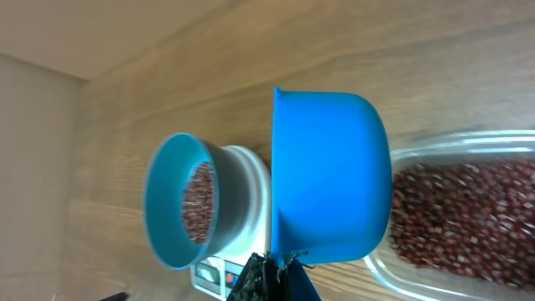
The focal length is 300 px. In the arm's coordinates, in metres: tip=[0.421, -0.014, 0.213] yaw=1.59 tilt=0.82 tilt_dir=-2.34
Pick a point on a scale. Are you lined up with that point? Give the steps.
Scale: at (216, 271)
Where the gripper would land if lowered straight down: (420, 227)
Error right in the image ~ -0.287 m
Error up in the image ~ -0.083 m
Image right, in the arm's axes = (cos(yaw), sin(yaw)) = (cos(1.59), sin(1.59)) = (-0.019, 1.000)
Image up, in the arm's axes = (-sin(yaw), cos(yaw)) = (-1.000, -0.019)
Move = error right * image right + error up * image up = -0.287 * (-0.019, 1.000) + (-0.083) * (-1.000, -0.019) = (0.088, -0.285) m
Goal = tip + move = (0.421, -0.014) + (0.088, -0.285) = (0.509, -0.299) m
Distance to move = sqrt(0.088**2 + (-0.285)**2) = 0.298 m
Lined up (within 0.02 m)? 0.298 >= 0.02, so no
